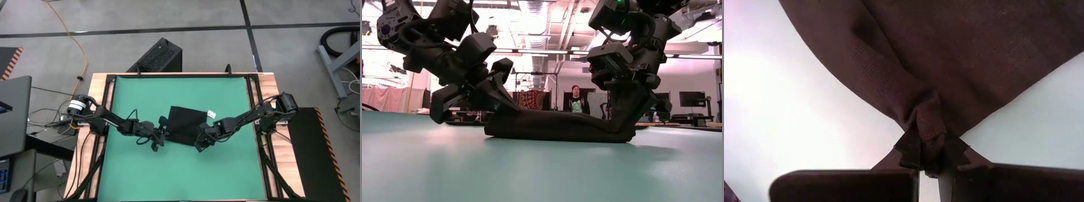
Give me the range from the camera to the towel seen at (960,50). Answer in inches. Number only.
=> 5.0
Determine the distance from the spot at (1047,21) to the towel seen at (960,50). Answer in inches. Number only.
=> 2.1
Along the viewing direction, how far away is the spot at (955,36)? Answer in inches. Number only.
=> 5.0
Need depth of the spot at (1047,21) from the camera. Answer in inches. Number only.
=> 4.4
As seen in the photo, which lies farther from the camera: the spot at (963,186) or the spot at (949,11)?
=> spot at (949,11)
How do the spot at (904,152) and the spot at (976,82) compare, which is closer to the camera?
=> spot at (904,152)
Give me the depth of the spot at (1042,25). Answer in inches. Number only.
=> 4.5
